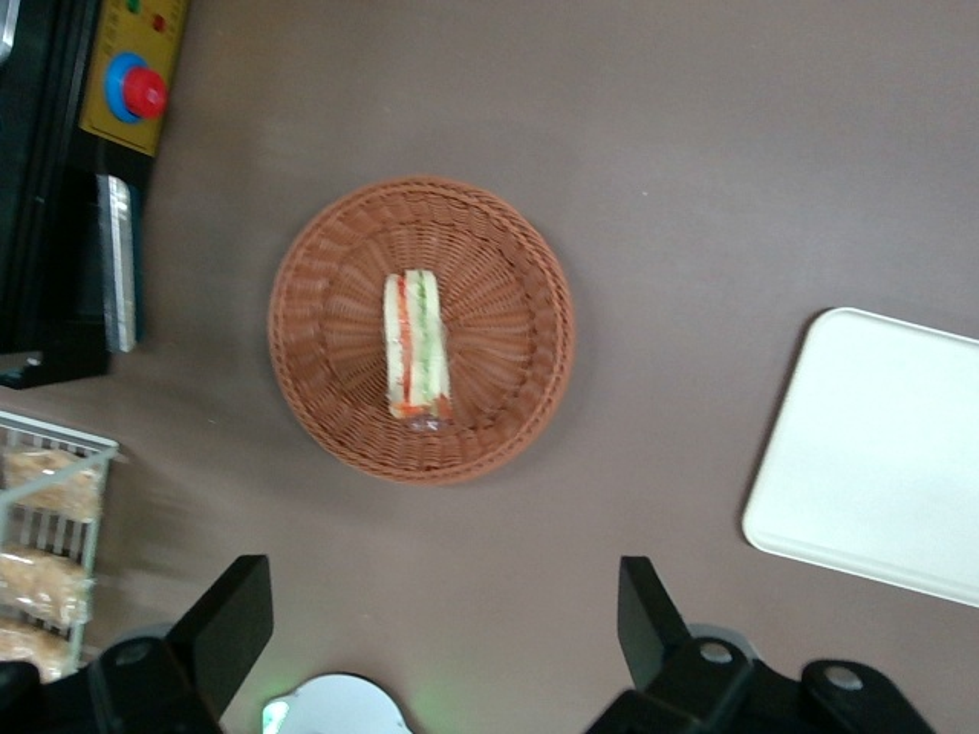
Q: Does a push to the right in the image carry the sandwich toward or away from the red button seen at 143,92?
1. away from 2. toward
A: 1
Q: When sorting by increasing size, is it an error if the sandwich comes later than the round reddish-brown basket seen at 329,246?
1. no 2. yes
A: 2
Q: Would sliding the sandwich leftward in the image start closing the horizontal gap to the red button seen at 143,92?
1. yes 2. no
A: 1
